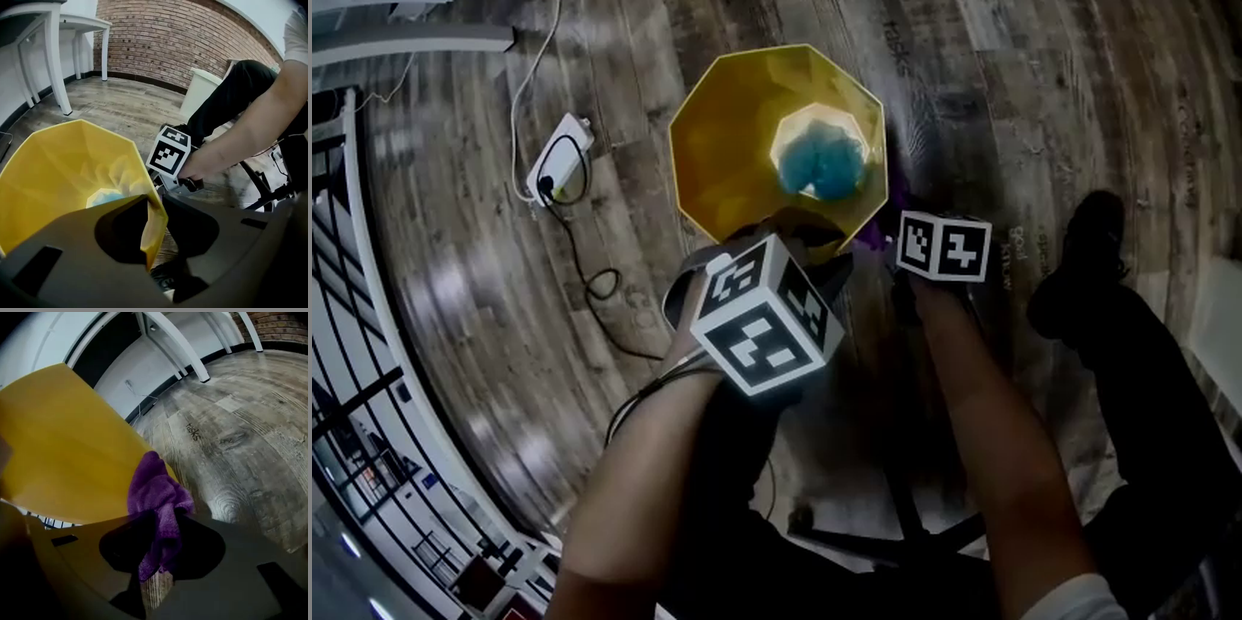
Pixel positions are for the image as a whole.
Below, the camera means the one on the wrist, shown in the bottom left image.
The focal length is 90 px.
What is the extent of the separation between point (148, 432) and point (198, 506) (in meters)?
0.494

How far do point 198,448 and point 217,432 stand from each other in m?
0.067

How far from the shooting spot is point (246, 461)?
11.8 cm

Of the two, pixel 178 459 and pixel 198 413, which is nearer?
pixel 178 459

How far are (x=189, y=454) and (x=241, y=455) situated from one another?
4.88 inches

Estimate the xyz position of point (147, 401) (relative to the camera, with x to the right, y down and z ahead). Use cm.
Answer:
(-11.0, -87.3, 109.7)

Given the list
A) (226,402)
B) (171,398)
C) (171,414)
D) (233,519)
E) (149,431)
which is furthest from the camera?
(171,398)

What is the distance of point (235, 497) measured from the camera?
0.365 feet

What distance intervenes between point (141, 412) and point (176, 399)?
0.724m

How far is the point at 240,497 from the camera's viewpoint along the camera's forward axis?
0.104 m

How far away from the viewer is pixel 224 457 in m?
0.155

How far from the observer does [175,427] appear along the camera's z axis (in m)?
0.346

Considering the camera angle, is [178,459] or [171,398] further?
[171,398]

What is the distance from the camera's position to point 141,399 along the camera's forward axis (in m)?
1.088

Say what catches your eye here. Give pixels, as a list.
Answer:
- cloth (158,499)

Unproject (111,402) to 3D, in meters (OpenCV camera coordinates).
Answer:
(-0.615, -0.889, 1.088)

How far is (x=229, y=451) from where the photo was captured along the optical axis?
5.96 inches

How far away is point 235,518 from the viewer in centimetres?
9.6
